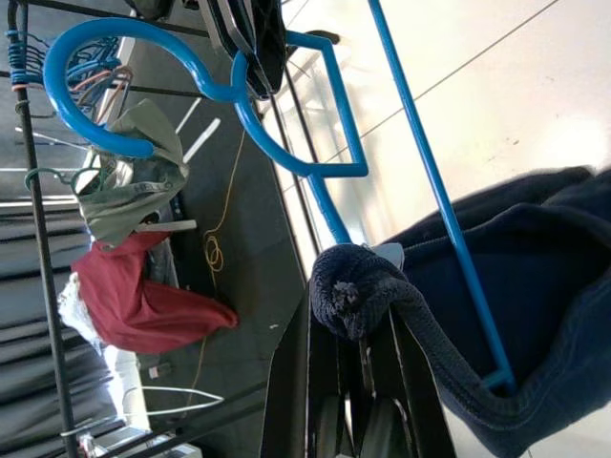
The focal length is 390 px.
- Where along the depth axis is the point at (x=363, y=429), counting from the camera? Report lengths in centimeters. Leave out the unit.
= 7.1
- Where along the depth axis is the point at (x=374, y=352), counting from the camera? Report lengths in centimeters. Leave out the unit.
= 7.6
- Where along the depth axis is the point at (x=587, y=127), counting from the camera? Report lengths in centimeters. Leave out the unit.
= 73.9
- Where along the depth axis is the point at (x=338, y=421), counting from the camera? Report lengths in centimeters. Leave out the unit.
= 6.9
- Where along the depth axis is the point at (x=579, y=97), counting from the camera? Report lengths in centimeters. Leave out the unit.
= 74.4
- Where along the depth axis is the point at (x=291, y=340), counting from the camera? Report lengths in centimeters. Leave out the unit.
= 7.8
